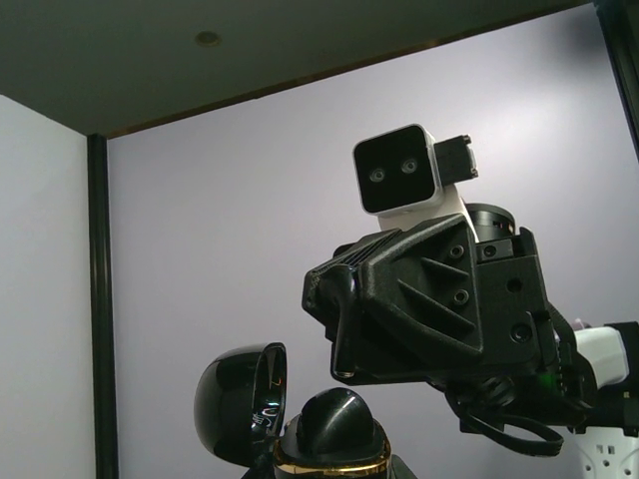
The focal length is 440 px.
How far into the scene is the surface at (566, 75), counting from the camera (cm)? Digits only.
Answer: 71.6
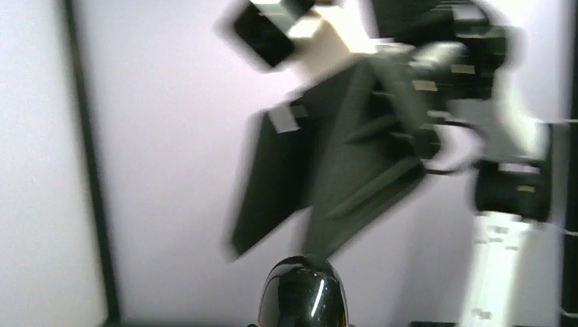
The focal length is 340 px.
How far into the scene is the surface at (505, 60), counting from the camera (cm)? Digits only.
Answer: 24.5
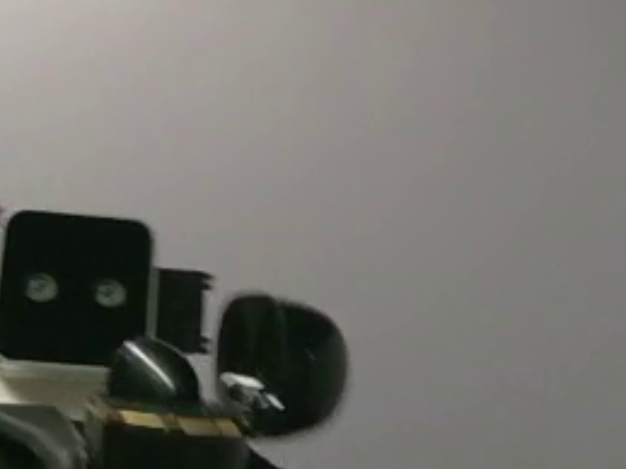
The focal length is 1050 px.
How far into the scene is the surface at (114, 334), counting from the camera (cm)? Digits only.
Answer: 27.2
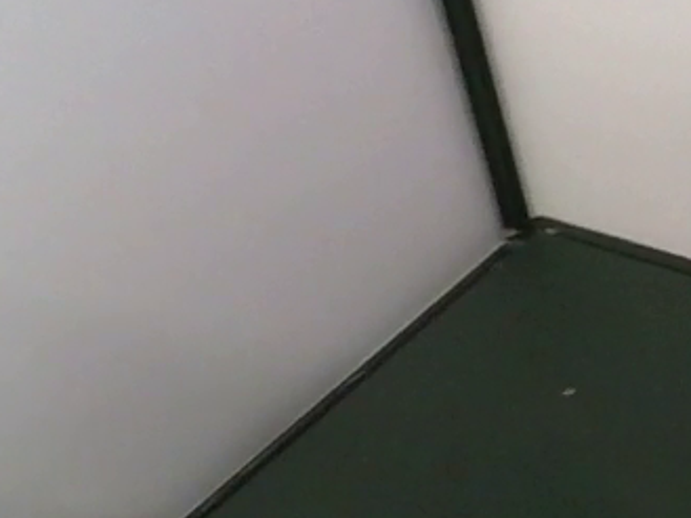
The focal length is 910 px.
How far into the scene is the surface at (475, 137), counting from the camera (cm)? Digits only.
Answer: 100.5
